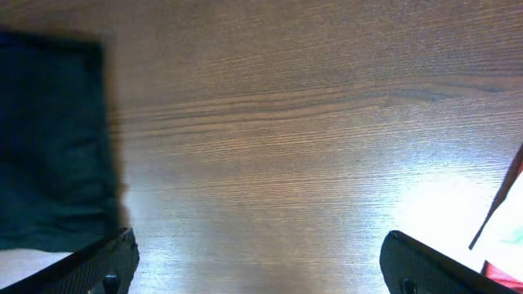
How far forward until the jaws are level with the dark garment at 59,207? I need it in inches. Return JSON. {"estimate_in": 9}
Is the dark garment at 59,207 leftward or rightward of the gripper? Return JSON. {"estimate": "left"}
